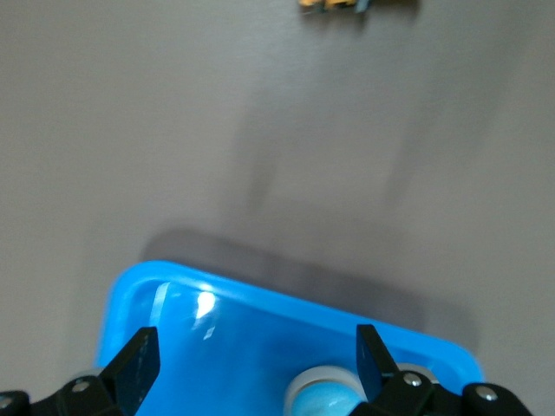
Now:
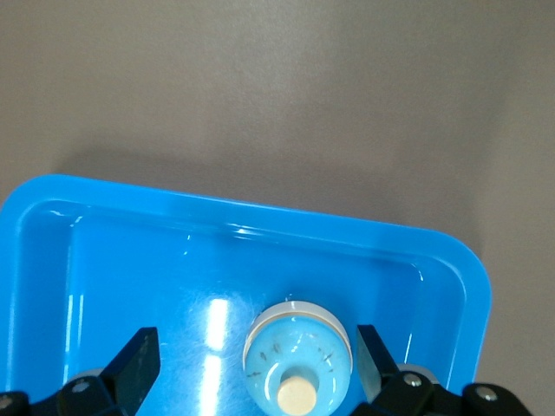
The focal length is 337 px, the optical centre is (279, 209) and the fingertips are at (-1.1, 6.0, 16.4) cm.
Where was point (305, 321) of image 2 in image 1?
[337, 385]
